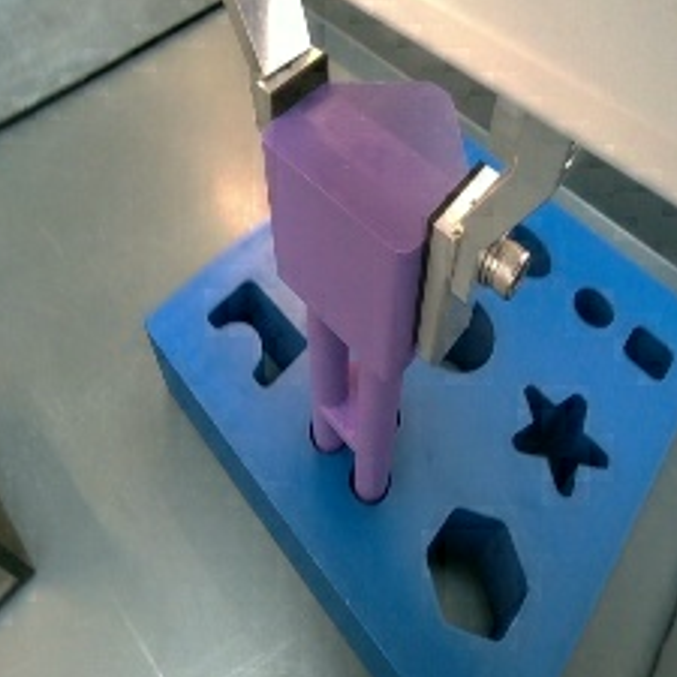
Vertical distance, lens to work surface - 24.5 cm
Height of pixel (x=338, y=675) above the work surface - 0.0 cm
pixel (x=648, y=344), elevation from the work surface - 4.0 cm
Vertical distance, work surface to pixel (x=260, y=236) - 4.8 cm
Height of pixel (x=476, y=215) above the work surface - 17.5 cm
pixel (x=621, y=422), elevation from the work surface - 4.7 cm
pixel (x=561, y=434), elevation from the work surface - 2.8 cm
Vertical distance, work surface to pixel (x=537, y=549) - 4.8 cm
